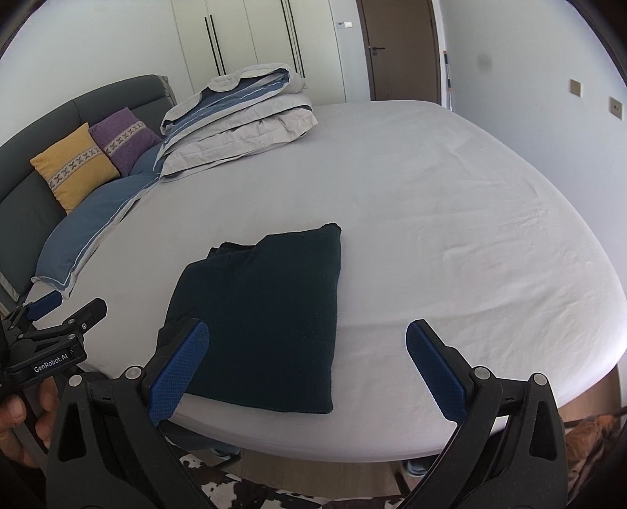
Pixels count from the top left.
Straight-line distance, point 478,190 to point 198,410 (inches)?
32.2
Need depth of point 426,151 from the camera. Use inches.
30.1
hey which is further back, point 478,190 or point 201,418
point 478,190
